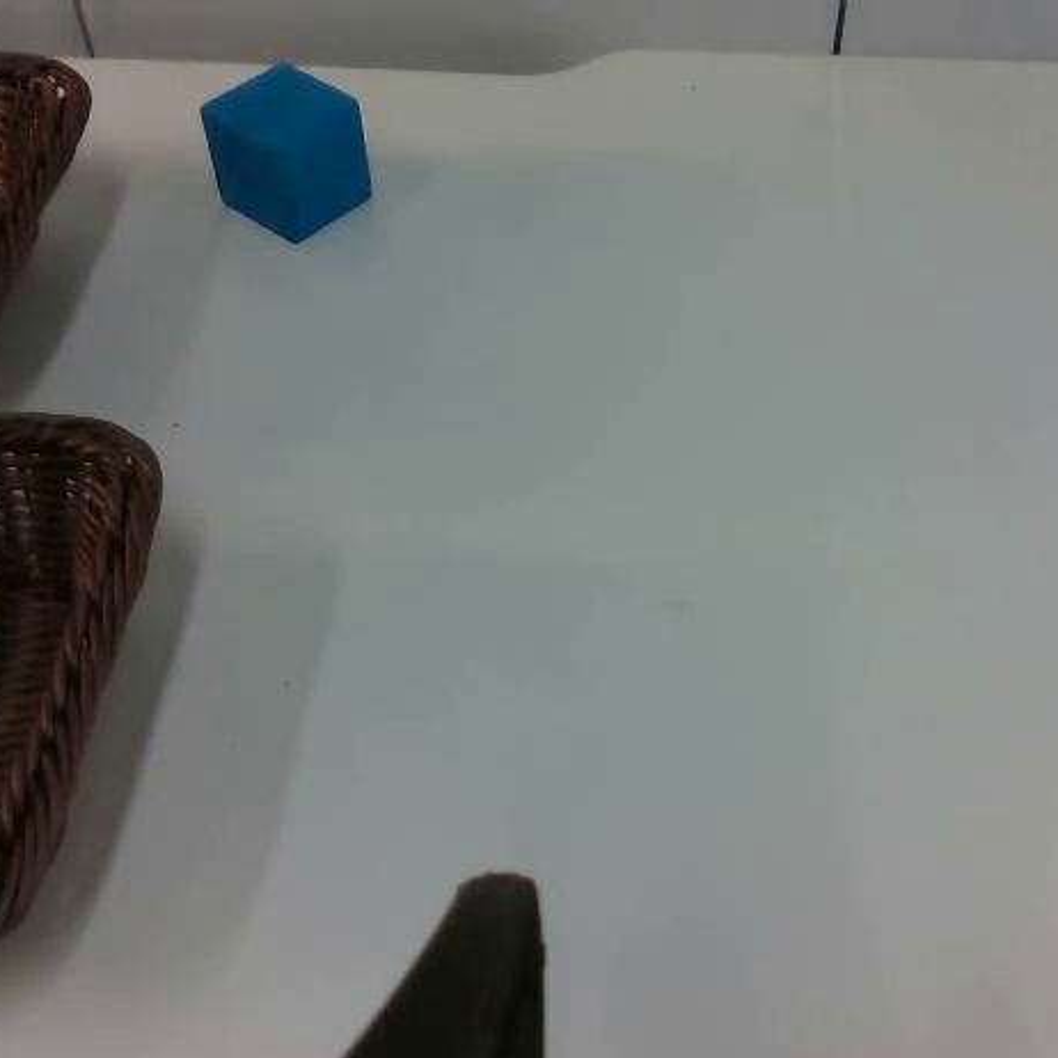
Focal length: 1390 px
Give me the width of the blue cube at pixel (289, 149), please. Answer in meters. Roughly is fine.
0.07 meters.
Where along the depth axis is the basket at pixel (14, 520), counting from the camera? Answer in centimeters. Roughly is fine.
47 centimeters.
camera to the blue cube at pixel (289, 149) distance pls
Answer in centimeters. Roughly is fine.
59 centimeters.
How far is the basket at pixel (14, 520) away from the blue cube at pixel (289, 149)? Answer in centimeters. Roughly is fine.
21 centimeters.
